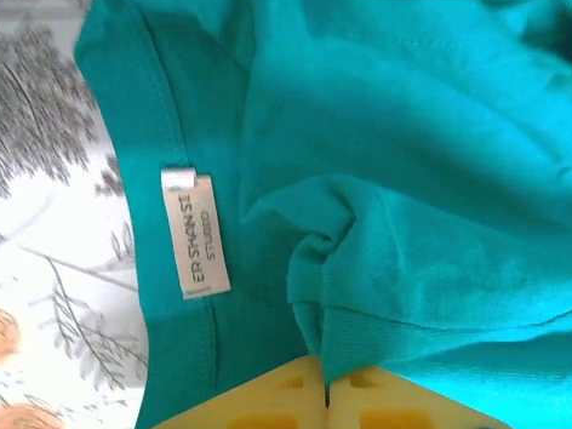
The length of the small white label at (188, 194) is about 4 centimeters.
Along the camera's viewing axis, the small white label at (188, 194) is 15 centimeters out.
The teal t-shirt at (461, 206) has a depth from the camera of 14 centimeters.
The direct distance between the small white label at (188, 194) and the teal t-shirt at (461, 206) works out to 8 centimeters.
